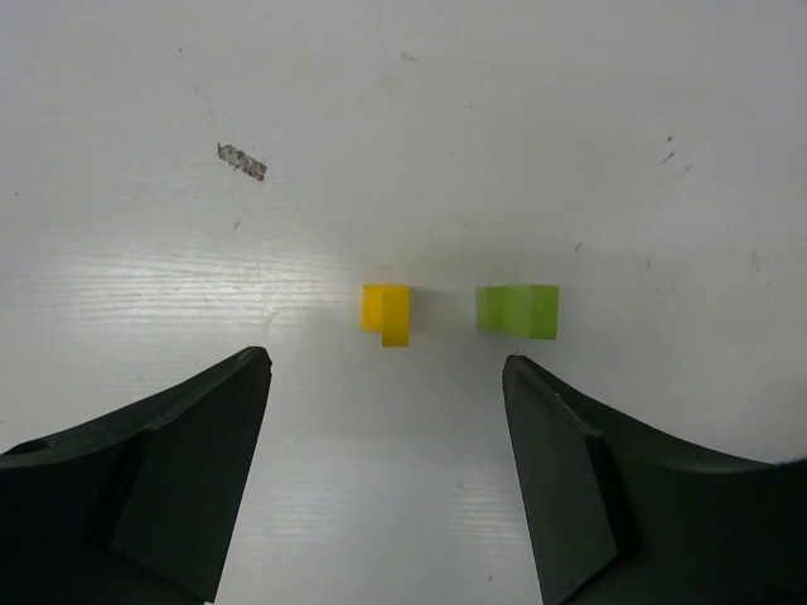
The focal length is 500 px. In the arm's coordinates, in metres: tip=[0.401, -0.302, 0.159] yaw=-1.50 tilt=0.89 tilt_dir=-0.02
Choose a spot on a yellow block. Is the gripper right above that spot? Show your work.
Yellow block: pixel (385, 309)
Going straight down, the gripper lands at: (366, 336)
Gap right in the picture: about 0.009 m
Gap up in the picture: about 0.016 m
Picture right, in the arm's axes = (cos(yaw), sin(yaw)) = (cos(-1.50), sin(-1.50)) = (0.071, -0.997)
Picture up, in the arm's axes = (-sin(yaw), cos(yaw)) = (0.997, 0.071)
Move = gap right * picture right + gap up * picture up = 0.009 * (0.071, -0.997) + 0.016 * (0.997, 0.071) = (0.017, -0.008) m
New position = tip + move = (0.401, -0.302) + (0.017, -0.008) = (0.418, -0.310) m
Distance to move = sqrt(0.017^2 + (-0.008)^2) = 0.019 m
Lined up (within 0.02 m)? 0.019 < 0.02, so yes
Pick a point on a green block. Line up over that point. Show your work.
Green block: pixel (522, 309)
Going straight down, the gripper lands at: (366, 336)
Gap right in the picture: about 0.071 m
Gap up in the picture: about 0.017 m
Picture right, in the arm's axes = (cos(yaw), sin(yaw)) = (cos(-1.50), sin(-1.50)) = (0.071, -0.997)
Picture up, in the arm's axes = (-sin(yaw), cos(yaw)) = (0.997, 0.071)
Move = gap right * picture right + gap up * picture up = 0.071 * (0.071, -0.997) + 0.017 * (0.997, 0.071) = (0.022, -0.070) m
New position = tip + move = (0.401, -0.302) + (0.022, -0.070) = (0.423, -0.372) m
Distance to move = sqrt(0.022^2 + (-0.070)^2) = 0.073 m
Lined up before moving (within 0.02 m)? 0.073 >= 0.02, so no
